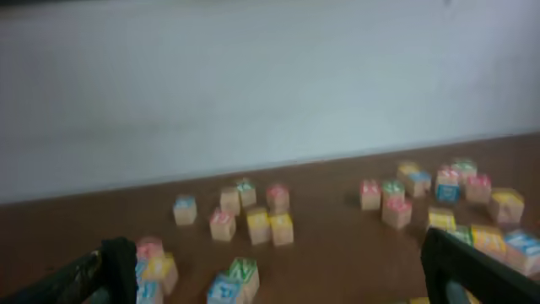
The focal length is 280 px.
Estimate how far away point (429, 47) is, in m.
0.605
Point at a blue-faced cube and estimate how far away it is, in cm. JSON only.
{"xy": [224, 290], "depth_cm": 29.9}
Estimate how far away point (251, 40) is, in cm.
55.3
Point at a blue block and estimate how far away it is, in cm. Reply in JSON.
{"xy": [447, 190], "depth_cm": 46.1}
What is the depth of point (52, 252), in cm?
43.3
